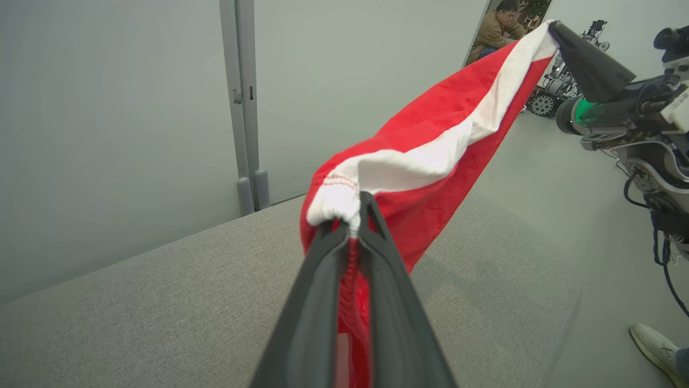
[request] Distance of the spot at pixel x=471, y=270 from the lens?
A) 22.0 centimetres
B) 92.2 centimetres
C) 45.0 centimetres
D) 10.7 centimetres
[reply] C
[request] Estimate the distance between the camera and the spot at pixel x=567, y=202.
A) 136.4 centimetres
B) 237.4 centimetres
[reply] A
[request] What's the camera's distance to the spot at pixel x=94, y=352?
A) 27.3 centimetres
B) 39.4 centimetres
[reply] A
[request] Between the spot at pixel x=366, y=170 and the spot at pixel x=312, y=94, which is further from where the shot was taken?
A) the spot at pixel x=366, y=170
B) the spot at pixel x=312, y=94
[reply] B
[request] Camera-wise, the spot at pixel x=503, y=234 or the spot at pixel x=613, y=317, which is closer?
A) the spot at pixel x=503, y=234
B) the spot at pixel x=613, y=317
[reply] A
